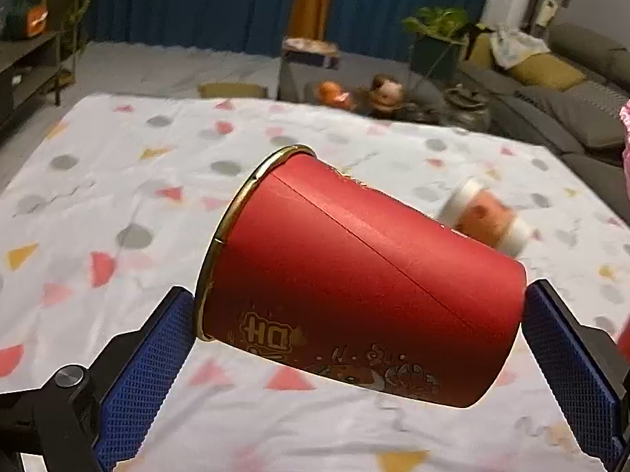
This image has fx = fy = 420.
Prompt: Set the gripper width for the red cup: how wide is it? In cm, please. A rough figure will do. Tell me briefly.
Response: Approximately 5 cm.

